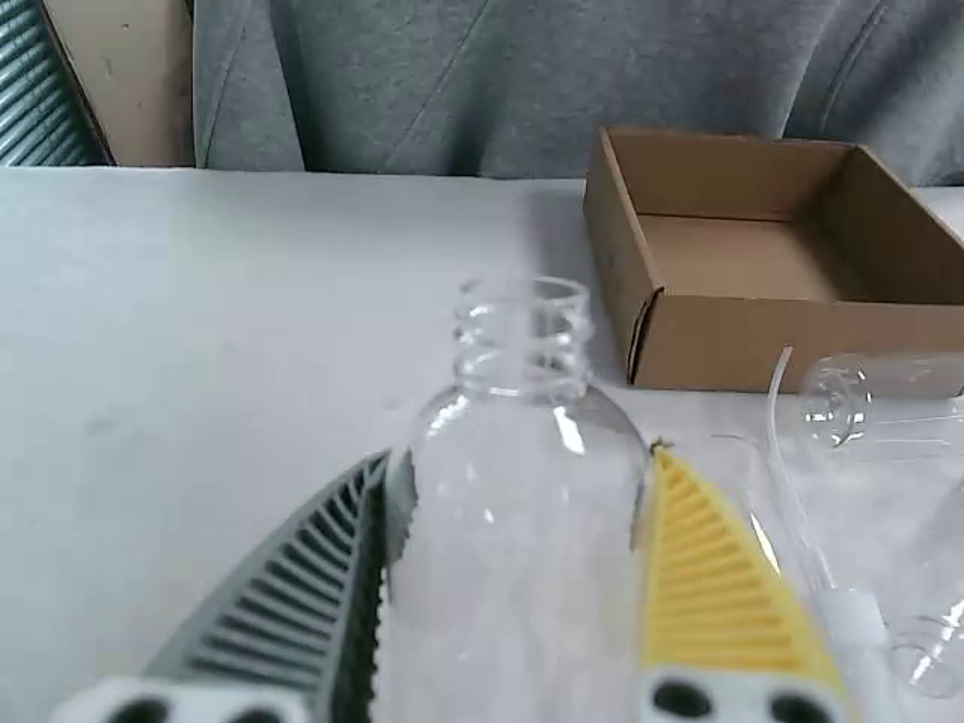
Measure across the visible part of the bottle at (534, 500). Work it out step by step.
Actual size ≈ 4.4 cm
Opposite edges: (386, 498), (639, 503)
Apparent size = √((639 − 386)² + (503 − 498)²) = 253 px
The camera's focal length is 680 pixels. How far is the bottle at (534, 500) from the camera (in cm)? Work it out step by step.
Distance from the camera = focal length × actual size ÷ apparent size = 680 × 4.4 ÷ 253 = 11.8 cm
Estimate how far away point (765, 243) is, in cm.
43.3
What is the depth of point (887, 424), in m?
0.285
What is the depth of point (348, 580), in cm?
9.4
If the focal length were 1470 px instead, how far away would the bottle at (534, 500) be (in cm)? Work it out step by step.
Distance from the camera = focal length × actual size ÷ apparent size = 1470 × 4.4 ÷ 253 = 25.6 cm
